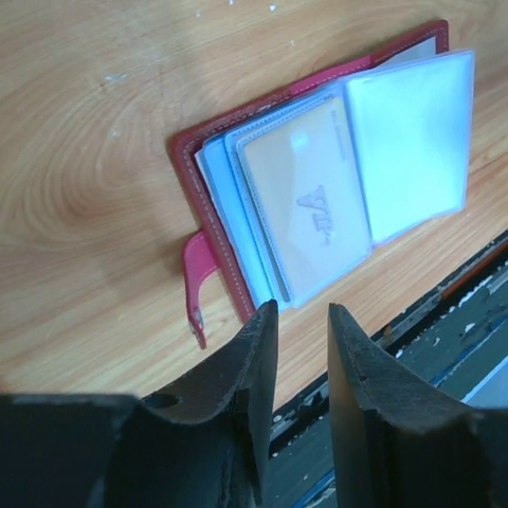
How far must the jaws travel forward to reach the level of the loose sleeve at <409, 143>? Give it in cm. 11.2 cm
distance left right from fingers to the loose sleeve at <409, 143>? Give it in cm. 5.3 cm right
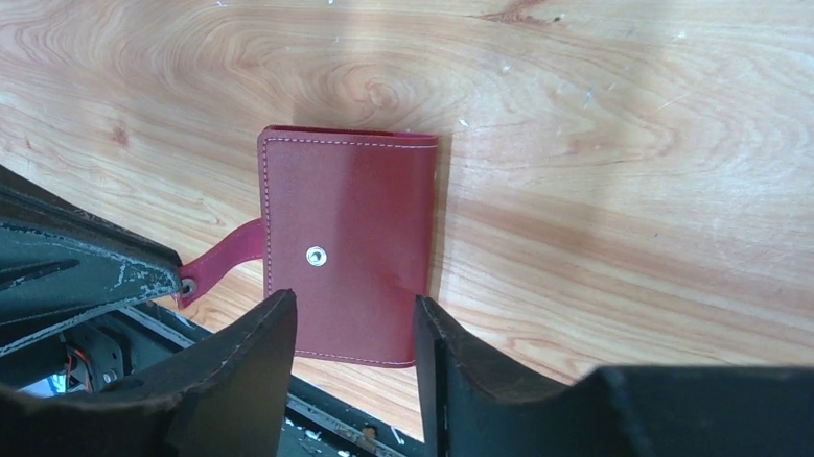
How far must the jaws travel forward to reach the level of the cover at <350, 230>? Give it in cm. 4.6 cm
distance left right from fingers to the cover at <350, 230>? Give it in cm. 0.3 cm left
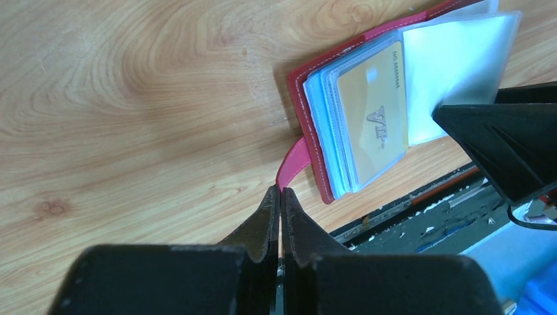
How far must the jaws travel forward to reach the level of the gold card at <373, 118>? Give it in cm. 5.8 cm
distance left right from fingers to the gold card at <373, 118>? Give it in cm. 6.0 cm right
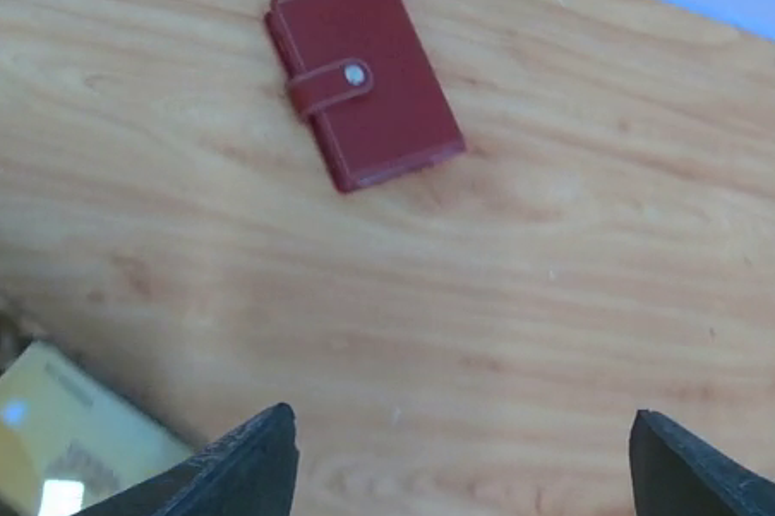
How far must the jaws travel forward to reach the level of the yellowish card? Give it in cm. 7.9 cm
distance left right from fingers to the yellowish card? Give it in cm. 16.6 cm left
